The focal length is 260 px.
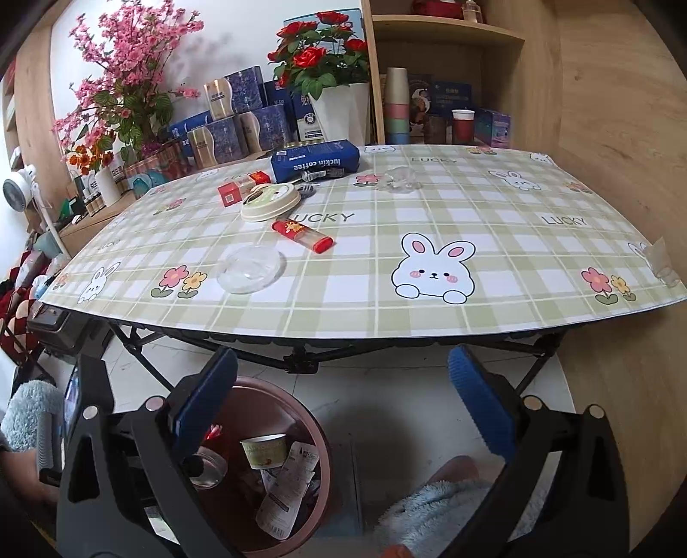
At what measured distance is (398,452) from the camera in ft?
1.624

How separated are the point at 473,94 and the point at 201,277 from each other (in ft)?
3.401

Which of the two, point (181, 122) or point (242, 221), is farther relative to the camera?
point (181, 122)

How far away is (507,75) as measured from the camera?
501 mm

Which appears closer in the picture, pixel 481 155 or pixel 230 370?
pixel 230 370

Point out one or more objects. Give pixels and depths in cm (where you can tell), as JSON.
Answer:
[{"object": "paper cup", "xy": [263, 450], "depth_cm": 35.5}, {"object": "glossy printed wrapper", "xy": [285, 493], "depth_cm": 28.0}, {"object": "clear plastic lid", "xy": [249, 270]}, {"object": "beige lid", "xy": [270, 202], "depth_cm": 32.1}, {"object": "checked vinyl counter", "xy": [493, 206], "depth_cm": 30.2}, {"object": "blue box", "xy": [314, 159], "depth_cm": 39.9}]

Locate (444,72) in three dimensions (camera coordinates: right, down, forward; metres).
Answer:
(0.360, -0.732, 0.694)

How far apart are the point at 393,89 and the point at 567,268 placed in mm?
596

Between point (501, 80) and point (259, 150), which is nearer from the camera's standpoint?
point (501, 80)

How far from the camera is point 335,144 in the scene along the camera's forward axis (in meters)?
0.463

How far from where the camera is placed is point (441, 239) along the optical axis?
253 mm

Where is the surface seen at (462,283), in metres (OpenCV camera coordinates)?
(0.097, 0.006, 0.203)

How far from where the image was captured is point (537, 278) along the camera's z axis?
19.3cm

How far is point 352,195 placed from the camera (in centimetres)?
35.5

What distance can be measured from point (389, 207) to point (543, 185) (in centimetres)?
31.8

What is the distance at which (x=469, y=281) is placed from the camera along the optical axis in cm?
20.3

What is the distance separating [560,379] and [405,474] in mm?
515

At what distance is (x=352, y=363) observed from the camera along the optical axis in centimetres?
70.2
